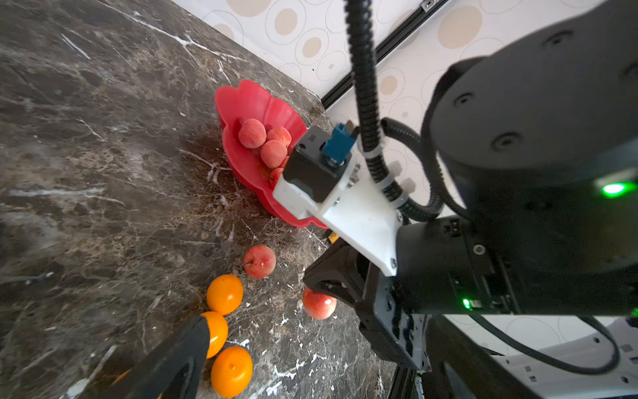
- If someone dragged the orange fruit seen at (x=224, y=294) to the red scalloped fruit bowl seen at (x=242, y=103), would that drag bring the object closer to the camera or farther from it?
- Farther.
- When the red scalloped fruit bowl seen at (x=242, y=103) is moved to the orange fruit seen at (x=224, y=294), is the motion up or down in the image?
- Down.
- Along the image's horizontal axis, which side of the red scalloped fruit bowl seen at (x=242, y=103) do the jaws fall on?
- Right.
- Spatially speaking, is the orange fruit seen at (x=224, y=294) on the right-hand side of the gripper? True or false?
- False.
